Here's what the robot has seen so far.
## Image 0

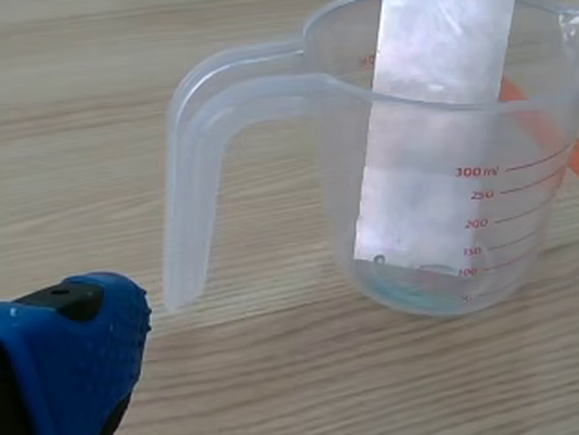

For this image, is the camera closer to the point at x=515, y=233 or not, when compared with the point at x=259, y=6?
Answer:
Yep.
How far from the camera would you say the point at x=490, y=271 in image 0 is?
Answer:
Approximately 9.2 inches.
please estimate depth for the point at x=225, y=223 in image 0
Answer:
Approximately 11.8 inches.
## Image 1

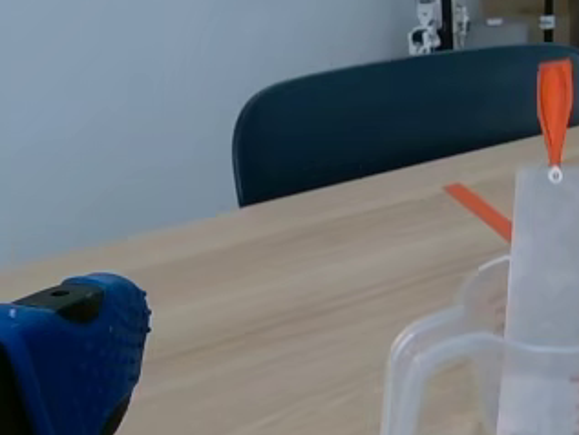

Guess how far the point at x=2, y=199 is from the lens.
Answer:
Approximately 47.1 inches.
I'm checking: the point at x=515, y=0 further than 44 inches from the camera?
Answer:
Yep.
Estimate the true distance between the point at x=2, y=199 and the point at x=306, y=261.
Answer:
Approximately 29.7 inches.
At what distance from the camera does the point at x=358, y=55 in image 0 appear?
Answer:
Approximately 10.1 inches.
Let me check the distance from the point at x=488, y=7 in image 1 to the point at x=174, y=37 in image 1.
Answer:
Approximately 66.1 inches.
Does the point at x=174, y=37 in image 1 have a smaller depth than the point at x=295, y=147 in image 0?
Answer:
Nope.
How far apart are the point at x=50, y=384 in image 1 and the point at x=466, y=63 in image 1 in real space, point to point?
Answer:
Approximately 32.2 inches.
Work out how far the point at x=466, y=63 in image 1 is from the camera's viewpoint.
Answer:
Approximately 33.5 inches.
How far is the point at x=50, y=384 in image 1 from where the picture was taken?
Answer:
Approximately 3.7 inches.
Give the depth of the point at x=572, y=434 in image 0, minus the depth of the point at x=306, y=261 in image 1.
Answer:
-15.8 inches.
